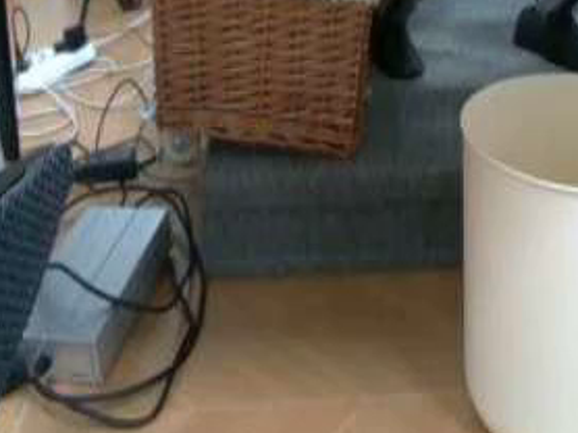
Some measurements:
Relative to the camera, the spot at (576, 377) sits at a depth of 60.1 centimeters.
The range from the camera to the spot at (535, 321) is 60.0 centimeters.
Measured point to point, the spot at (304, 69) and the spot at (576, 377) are 44.6 centimeters apart.
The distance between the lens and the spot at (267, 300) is 89.2 centimeters.
